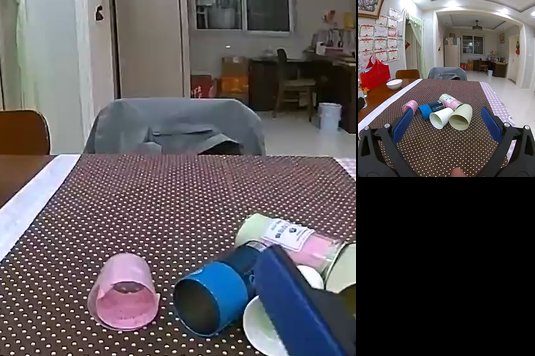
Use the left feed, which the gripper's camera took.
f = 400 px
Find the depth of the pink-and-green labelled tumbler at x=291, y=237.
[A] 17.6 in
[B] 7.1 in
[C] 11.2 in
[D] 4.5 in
A
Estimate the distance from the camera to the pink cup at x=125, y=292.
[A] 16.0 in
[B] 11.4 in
A
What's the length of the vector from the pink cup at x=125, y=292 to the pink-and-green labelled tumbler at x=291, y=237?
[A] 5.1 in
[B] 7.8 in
B
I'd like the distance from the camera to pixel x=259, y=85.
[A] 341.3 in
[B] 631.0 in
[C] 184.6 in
C
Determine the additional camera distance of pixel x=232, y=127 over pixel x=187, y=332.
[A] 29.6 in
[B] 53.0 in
A
